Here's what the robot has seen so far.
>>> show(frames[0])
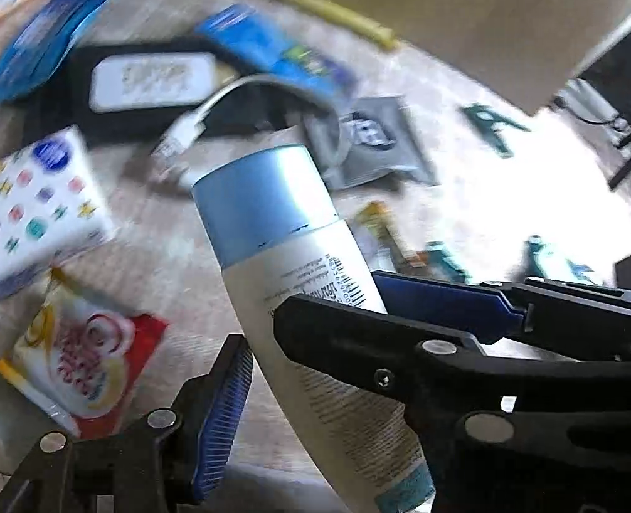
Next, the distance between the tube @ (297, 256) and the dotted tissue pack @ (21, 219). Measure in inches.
4 in
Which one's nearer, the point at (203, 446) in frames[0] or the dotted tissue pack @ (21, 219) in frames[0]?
The point at (203, 446) in frames[0]
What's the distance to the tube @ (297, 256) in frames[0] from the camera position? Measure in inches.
4 in
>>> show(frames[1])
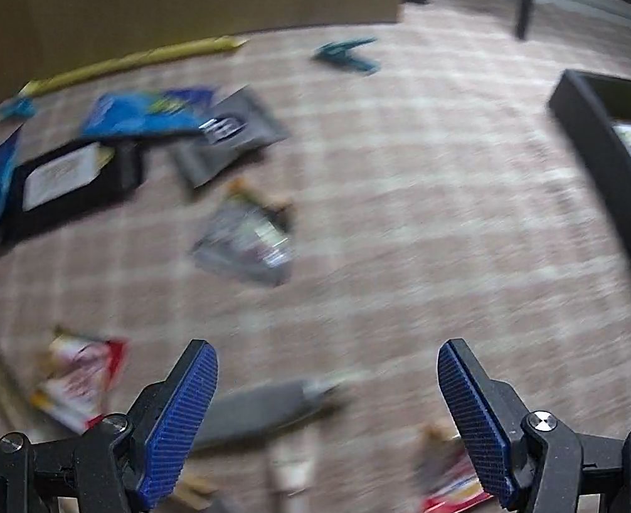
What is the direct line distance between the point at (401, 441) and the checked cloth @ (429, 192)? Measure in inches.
6 in
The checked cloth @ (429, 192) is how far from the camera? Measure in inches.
10 in
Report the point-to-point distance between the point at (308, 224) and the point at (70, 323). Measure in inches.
7 in
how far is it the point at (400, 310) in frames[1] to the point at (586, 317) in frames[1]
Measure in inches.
5 in
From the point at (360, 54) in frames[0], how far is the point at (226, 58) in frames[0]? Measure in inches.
5 in
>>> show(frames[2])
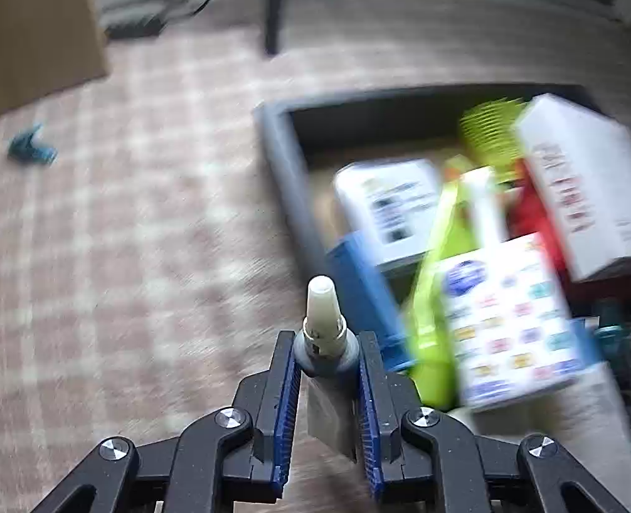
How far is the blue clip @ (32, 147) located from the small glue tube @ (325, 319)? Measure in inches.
12 in
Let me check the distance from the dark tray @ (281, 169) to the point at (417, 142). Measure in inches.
5 in
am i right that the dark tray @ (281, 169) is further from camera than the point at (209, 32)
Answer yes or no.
No
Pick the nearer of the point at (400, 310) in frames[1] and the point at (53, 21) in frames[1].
The point at (400, 310) in frames[1]
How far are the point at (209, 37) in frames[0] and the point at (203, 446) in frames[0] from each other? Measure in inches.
8 in
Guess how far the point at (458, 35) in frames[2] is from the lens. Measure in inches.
15 in
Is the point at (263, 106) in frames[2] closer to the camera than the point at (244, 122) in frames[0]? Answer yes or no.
No
